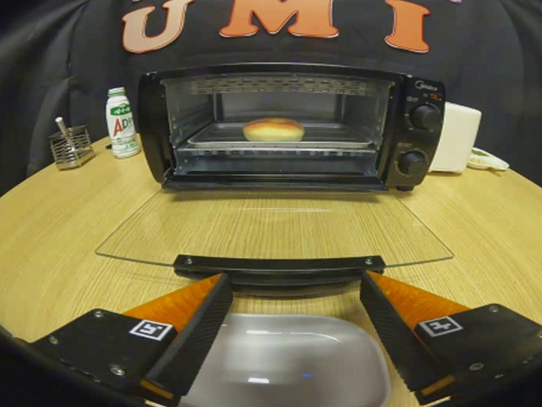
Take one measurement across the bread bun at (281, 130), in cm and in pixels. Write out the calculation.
Physical span: about 8.0 cm
Opposite edges: (242, 130), (304, 130)
Apparent span = 304 - 242 = 62 px
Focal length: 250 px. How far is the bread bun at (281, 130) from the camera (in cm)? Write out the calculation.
Depth = focal length * physical span / apparent span = 250 * 8.0 / 62 = 32.3 cm
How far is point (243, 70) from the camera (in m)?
0.234
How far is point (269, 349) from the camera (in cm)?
13.2
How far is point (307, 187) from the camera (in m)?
0.308
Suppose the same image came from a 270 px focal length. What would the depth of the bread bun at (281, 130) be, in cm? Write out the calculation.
Depth = focal length * physical span / apparent span = 270 * 8.0 / 62 = 34.8 cm
